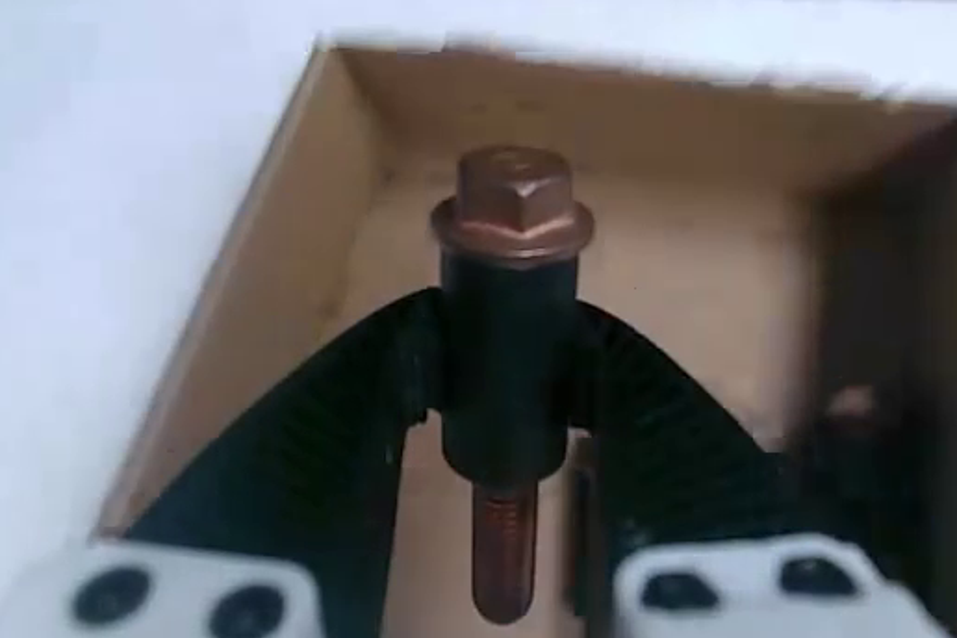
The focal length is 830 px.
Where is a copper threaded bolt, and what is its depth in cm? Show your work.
Pixel: (505, 514)
Opposite edges: (474, 553), (535, 554)
Size in pixels = sqrt((535 - 474)^2 + (554 - 553)^2) = 61 px
Real size ≈ 1.0 cm
Distance = focal length * real size / size in pixels = 830 * 1.0 / 61 = 13.6 cm
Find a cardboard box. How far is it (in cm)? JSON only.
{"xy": [802, 238], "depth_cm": 22.0}
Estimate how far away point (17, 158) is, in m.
0.280
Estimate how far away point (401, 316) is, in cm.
12.8
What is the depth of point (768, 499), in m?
0.090
